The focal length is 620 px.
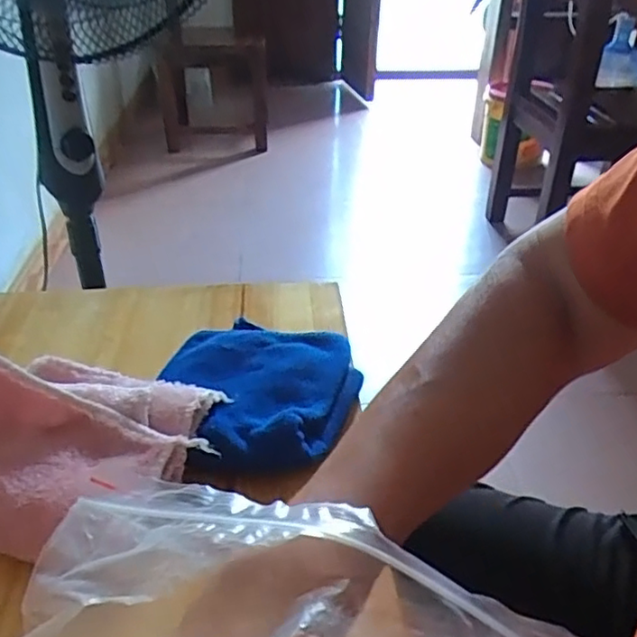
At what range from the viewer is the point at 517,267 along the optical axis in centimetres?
32.5

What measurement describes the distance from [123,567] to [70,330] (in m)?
0.304

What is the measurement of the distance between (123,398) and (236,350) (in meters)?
0.099

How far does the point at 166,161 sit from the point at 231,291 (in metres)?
1.911

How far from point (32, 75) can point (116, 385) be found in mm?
463

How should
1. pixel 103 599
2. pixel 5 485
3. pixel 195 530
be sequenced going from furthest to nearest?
pixel 5 485
pixel 195 530
pixel 103 599

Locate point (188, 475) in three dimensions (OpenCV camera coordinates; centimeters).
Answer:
(-7.6, 9.1, 36.2)

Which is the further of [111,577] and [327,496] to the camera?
[327,496]

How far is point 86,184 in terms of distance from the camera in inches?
32.90

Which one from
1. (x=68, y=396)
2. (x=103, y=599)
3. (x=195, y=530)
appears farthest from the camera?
(x=68, y=396)

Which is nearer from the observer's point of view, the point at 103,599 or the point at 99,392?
the point at 103,599

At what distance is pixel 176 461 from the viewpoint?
1.137 ft

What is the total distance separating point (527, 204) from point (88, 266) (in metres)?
1.550

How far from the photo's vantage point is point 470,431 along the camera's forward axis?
290 millimetres

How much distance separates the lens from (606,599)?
1.300 ft

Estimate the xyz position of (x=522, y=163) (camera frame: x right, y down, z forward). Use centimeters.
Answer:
(68.1, -51.6, 206.9)

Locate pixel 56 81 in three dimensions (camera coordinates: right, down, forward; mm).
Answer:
(-295, -266, 698)

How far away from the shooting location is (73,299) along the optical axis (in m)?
0.519

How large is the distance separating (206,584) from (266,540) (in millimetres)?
26

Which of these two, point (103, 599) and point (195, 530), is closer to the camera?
point (103, 599)

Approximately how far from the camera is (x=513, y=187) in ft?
6.617

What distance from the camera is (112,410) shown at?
1.172ft

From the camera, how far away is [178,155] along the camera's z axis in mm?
2292
